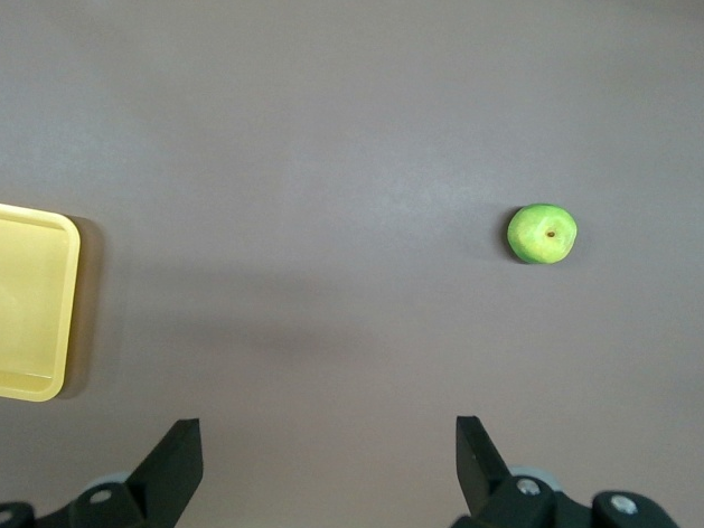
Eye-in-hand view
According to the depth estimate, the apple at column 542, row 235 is 543 millimeters from the camera.
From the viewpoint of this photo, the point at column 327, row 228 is 607 millimeters away.
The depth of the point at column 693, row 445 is 629 millimeters.
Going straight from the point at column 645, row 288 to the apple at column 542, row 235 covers 205 millimeters.
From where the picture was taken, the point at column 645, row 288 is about 610 millimeters away.
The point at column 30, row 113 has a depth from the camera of 596 millimeters.
